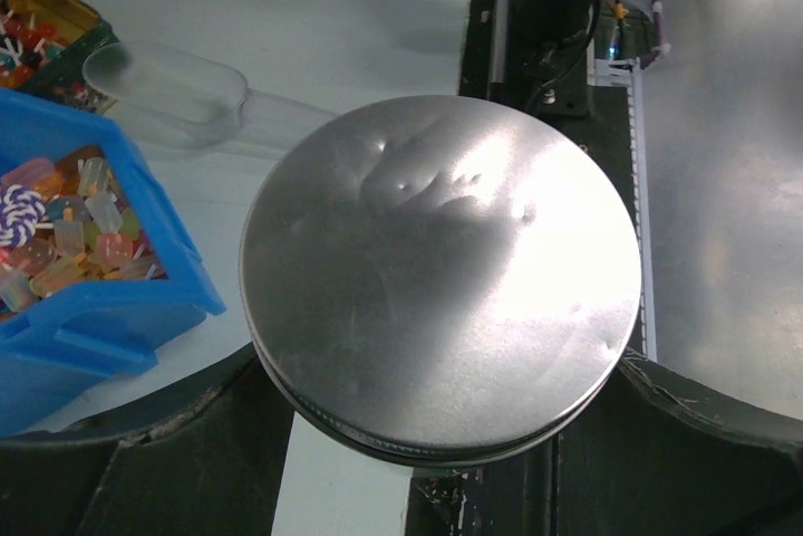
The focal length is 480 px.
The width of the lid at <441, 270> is 7.7 centimeters.
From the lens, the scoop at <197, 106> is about 39.8 centimeters away.
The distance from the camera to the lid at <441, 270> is 9.4 centimeters.
